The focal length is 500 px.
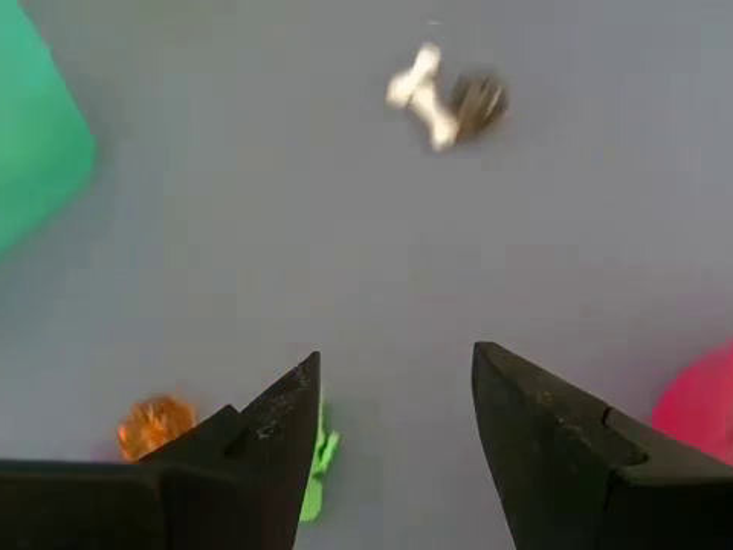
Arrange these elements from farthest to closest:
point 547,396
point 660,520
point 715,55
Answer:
1. point 715,55
2. point 547,396
3. point 660,520

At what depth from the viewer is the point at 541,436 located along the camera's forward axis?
7.5 centimetres

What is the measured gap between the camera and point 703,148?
19.3cm

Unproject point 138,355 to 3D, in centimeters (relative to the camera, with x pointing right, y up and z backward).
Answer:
(-7.6, -2.7, -15.9)

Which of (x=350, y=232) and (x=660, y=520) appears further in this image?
(x=350, y=232)

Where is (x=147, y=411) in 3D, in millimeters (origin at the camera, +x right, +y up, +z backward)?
(-67, -42, -147)

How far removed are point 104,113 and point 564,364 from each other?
19.3cm

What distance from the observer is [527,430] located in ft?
0.260

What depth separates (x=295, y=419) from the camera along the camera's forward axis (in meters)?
0.074

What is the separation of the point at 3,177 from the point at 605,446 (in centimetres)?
17.5

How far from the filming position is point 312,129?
7.46 inches

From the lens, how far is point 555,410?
7.4cm

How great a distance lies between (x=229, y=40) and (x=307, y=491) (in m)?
0.176

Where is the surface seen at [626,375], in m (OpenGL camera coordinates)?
(0.084, -0.032, -0.164)

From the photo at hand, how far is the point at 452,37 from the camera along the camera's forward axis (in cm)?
20.6

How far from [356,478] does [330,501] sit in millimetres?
10

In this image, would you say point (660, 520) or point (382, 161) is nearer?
point (660, 520)

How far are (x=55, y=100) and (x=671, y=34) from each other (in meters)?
0.234

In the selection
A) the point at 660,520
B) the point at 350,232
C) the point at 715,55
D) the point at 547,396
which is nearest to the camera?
the point at 660,520

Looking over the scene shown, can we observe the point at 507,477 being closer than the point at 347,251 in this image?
Yes

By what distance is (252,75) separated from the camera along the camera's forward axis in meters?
0.197

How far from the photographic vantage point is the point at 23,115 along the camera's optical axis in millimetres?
138
